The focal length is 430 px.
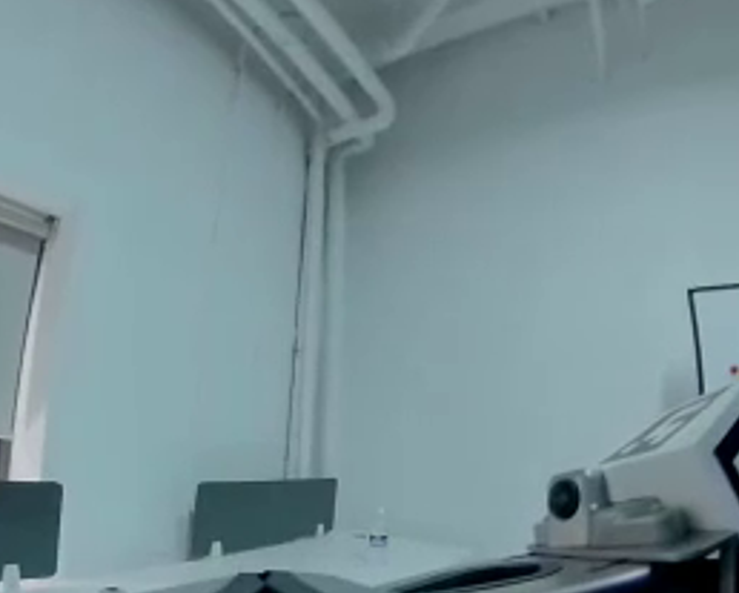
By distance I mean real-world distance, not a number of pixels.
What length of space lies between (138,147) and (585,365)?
188.0 cm

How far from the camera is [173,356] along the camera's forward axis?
1295 millimetres

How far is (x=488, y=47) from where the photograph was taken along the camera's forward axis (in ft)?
8.064

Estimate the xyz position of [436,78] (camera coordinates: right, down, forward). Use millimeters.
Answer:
(419, -1272, 2500)

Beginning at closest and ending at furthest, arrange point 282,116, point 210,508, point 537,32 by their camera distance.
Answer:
point 210,508 < point 282,116 < point 537,32

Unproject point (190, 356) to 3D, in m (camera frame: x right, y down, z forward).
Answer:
(-0.601, 0.196, 1.364)

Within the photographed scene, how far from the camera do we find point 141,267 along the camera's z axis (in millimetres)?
1251

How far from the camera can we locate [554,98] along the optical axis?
2.187 meters

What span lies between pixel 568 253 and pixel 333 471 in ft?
4.694

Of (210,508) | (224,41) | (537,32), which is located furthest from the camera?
(537,32)

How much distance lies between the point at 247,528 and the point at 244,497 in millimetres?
116

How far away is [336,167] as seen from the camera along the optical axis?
2.398 meters

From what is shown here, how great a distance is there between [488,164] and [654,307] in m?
1.014

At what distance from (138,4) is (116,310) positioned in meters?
1.238

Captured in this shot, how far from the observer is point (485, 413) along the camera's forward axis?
1.807 m

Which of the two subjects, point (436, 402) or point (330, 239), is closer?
point (436, 402)

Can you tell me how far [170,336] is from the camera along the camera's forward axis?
4.278 ft

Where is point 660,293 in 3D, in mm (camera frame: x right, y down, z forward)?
(1215, -41, 1725)

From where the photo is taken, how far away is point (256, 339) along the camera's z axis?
1686 mm

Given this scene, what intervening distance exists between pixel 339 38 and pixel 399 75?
904 millimetres

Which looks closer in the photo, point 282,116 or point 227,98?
point 227,98

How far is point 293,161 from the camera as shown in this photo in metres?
2.167
